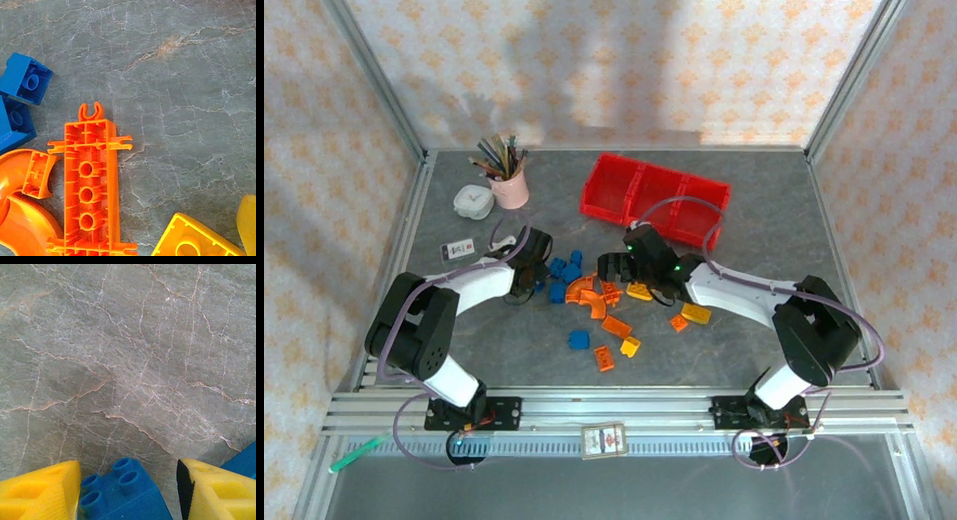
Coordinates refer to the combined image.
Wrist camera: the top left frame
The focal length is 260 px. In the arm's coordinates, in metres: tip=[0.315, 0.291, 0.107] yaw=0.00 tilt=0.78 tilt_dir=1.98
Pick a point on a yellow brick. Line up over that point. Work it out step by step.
Yellow brick: pixel (197, 249)
Going straight down, the gripper lands at: (156, 193)
Error right in the image ≈ 0.024 m
Error up in the image ≈ -0.027 m
Image right, in the arm's axes = (cos(yaw), sin(yaw)) = (cos(0.00), sin(0.00)) = (1.000, 0.000)
Image up, in the arm's axes = (-sin(yaw), cos(yaw)) = (0.000, 1.000)
Move = error right × image right + error up × image up = 0.024 × (1.000, 0.000) + (-0.027) × (0.000, 1.000) = (0.024, -0.027) m
New position = tip + move = (0.315, 0.291) + (0.024, -0.027) = (0.339, 0.264) m
Length of the move = √(0.024² + (-0.027)²) = 0.036 m
Lined up before moving (within 0.02 m)? 0.036 ≥ 0.02, so no
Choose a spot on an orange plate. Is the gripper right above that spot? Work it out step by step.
Orange plate: pixel (90, 192)
Going straight down, the gripper lands at: (156, 193)
Error right in the image ≈ -0.041 m
Error up in the image ≈ 0.001 m
Image right, in the arm's axes = (cos(yaw), sin(yaw)) = (cos(0.00), sin(0.00)) = (1.000, 0.000)
Image up, in the arm's axes = (-sin(yaw), cos(yaw)) = (0.000, 1.000)
Move = error right × image right + error up × image up = -0.041 × (1.000, 0.000) + 0.001 × (0.000, 1.000) = (-0.041, 0.001) m
New position = tip + move = (0.315, 0.291) + (-0.041, 0.001) = (0.274, 0.292) m
Length of the move = √((-0.041)² + 0.001²) = 0.041 m
Lined up (within 0.02 m)? 0.041 ≥ 0.02, so no
